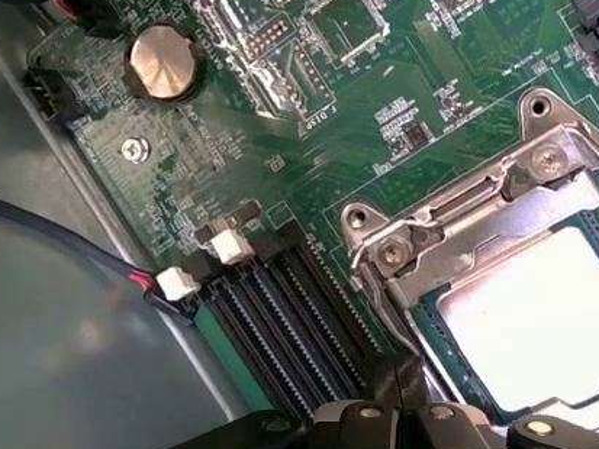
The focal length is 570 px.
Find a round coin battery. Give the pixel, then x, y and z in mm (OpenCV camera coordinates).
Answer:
(161, 61), at (-38, -46, 163)

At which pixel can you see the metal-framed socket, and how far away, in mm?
[466,226], 145 mm

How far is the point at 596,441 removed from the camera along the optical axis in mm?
95

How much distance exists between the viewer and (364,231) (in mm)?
159

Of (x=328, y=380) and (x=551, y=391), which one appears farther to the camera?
(x=328, y=380)

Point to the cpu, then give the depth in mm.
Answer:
[546,316], 142 mm

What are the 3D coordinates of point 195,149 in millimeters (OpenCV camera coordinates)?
(-30, -22, 170)

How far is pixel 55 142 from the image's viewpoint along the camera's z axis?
178 millimetres

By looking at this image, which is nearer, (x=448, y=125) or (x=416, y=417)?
(x=416, y=417)

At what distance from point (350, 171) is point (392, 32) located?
0.039m

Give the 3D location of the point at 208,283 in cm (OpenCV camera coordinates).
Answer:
(-2.5, 1.6, 16.1)

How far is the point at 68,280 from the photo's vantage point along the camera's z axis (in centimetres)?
15.5

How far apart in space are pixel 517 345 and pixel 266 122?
9.2cm

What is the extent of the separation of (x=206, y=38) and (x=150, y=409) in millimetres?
103

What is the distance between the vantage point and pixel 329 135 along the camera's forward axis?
158mm

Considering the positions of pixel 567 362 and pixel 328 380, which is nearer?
pixel 567 362

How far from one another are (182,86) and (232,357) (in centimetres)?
8.2

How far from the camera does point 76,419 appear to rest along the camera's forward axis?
0.135 meters

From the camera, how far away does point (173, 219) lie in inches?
7.00

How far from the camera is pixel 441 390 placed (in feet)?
0.531
